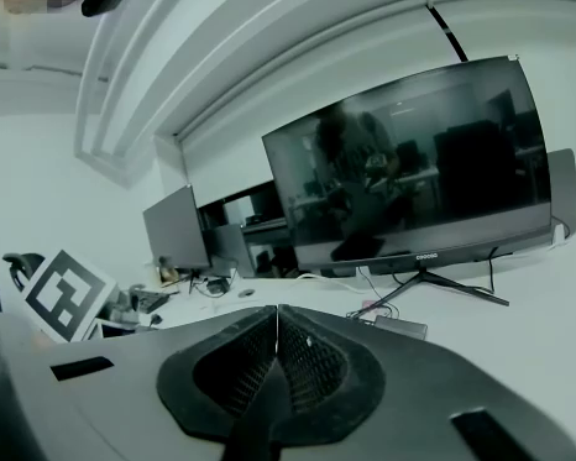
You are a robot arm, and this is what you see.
Operator: Estimate depth: the surface at (394, 251).
Options: 10.2 cm | 68.1 cm | 36.1 cm | 19.2 cm
Robot: 36.1 cm
Operator: Find the real distance, not the image one, between the surface at (318, 252) and the surface at (242, 106).
Options: 89.5 cm | 52.3 cm
Robot: 89.5 cm
Operator: Am I right that the surface at (230, 334) is closer to the camera than the surface at (425, 113), or not?
Options: Yes | No
Robot: Yes
